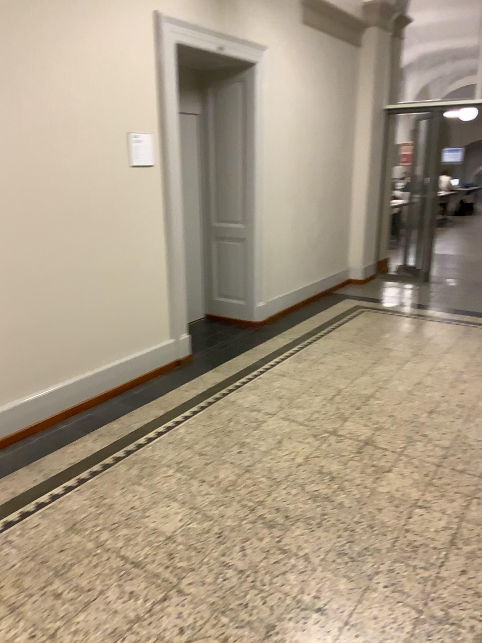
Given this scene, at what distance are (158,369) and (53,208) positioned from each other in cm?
146

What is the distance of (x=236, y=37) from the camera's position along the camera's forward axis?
4199 millimetres

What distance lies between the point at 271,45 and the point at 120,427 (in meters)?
3.45

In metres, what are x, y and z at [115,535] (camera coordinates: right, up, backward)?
(-0.53, -0.94, -2.27)

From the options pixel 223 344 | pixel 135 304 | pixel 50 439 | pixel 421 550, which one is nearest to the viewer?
pixel 421 550

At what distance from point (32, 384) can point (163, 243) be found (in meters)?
1.39

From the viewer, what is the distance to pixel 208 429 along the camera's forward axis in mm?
3180

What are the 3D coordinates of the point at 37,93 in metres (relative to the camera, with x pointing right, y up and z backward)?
(-1.10, 1.20, -2.88)

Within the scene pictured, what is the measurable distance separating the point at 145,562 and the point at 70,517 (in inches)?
18.8

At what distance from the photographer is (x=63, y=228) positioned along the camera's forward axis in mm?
3156

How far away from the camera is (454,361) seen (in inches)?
163

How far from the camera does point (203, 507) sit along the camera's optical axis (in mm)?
2447

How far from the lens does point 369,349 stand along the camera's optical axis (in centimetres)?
443

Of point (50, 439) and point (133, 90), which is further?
point (133, 90)

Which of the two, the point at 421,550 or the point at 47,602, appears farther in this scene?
the point at 421,550

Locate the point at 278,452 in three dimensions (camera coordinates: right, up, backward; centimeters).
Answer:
(21, -75, -292)

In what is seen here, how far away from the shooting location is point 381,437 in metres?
3.06

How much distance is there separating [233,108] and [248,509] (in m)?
3.64

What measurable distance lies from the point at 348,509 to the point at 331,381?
1478mm

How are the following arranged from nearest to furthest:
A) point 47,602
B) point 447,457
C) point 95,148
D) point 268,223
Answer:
point 47,602, point 447,457, point 95,148, point 268,223

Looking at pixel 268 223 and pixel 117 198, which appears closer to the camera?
pixel 117 198

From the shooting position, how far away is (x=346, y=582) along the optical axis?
6.57 feet

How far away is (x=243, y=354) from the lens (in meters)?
4.39
